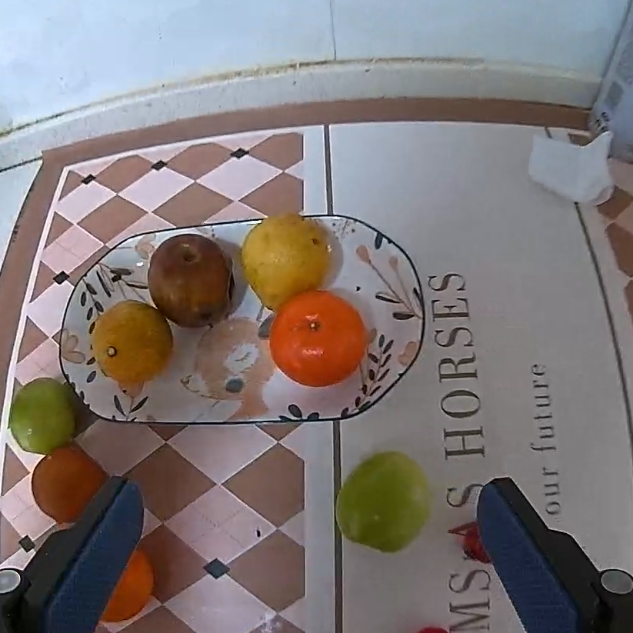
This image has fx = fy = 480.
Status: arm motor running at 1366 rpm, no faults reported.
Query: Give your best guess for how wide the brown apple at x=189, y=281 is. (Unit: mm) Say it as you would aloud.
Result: sixty millimetres
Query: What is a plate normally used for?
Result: Holding or serving food
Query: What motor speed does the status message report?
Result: The motor speed is reported as 1366 rpm.
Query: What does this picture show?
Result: Two gripper fingers reach over a surface with a diamond pattern and printed words, where several fruits sit on and around a decorated plate.
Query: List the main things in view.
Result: Fruits, a decorated plate, a patterned table covering, a crumpled white item, gripper fingers
